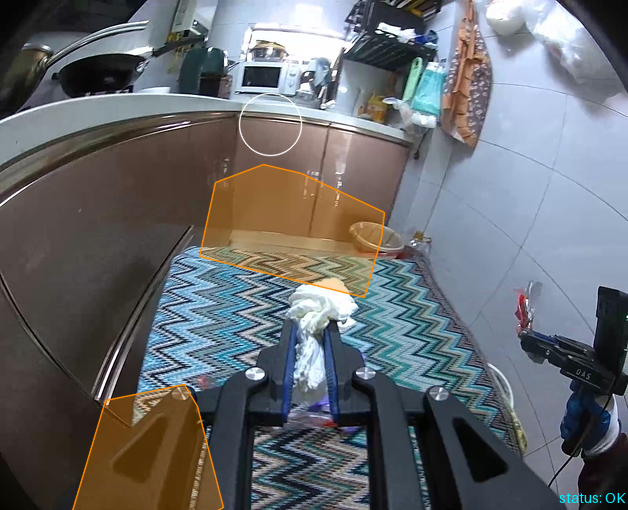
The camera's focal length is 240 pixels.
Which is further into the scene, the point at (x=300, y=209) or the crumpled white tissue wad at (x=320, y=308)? The point at (x=300, y=209)
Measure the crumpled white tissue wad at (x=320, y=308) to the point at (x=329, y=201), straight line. Around 123.1 cm
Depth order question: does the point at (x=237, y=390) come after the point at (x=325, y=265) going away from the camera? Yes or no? No
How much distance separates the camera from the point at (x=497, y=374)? Around 56.6 cm
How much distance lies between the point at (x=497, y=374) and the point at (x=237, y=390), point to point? Around 88.6 cm
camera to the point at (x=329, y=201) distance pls Around 129.0 cm
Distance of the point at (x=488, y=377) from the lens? Around 32.3 cm
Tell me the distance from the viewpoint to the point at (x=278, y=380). Around 7.2 cm
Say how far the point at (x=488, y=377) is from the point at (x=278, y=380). Around 45.9 cm
